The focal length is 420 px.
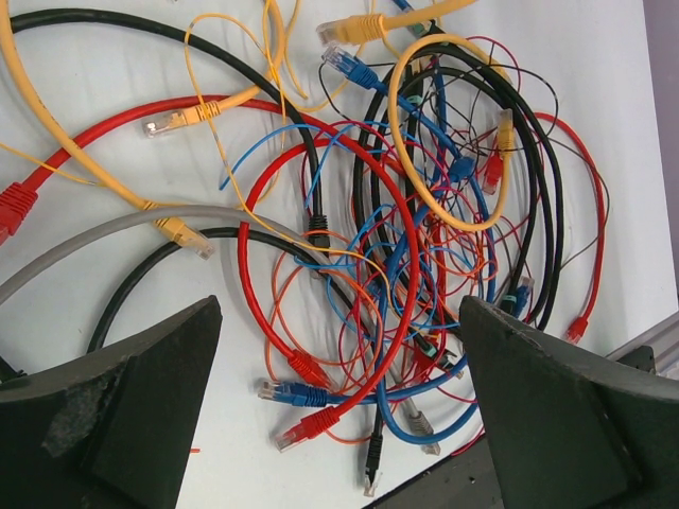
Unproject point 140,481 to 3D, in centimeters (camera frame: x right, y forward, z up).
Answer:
(-4.5, 9.2, -5.0)

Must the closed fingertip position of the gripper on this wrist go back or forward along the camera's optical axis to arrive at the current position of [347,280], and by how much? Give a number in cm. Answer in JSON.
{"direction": "forward", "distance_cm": 10.8}

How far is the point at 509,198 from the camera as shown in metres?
0.404

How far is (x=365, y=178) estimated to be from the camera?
1.001ft

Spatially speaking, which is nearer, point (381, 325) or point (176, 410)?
point (176, 410)

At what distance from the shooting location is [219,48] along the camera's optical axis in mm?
242

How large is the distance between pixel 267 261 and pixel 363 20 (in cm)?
15.3

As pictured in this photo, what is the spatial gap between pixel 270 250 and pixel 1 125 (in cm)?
14.8

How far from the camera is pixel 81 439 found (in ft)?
0.234

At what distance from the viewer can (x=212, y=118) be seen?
9.80 inches

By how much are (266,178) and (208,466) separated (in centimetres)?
17.5

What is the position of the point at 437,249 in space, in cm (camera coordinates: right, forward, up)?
(7.5, 33.0, 0.6)

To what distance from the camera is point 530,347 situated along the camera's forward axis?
96 millimetres

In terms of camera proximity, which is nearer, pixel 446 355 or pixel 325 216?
pixel 325 216

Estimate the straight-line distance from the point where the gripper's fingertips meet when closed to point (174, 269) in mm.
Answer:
129

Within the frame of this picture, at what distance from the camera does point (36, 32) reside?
0.205 metres

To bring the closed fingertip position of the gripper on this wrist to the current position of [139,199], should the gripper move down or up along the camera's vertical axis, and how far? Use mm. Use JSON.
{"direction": "up", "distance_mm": 48}

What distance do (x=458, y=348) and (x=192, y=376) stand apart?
0.277 metres

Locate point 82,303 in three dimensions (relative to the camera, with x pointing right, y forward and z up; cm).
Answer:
(-13.4, 21.1, -2.4)

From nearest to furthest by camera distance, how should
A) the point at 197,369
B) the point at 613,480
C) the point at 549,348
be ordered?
the point at 613,480 < the point at 549,348 < the point at 197,369

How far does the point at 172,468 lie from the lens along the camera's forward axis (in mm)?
109

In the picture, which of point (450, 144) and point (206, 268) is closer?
point (206, 268)

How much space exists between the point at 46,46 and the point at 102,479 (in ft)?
0.728

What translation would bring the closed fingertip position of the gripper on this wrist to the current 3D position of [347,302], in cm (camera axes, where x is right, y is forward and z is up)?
(0.5, 13.9, -1.3)

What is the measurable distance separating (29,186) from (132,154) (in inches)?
2.02

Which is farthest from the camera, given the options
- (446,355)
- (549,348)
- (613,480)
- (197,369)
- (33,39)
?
(446,355)

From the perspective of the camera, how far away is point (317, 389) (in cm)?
26.7
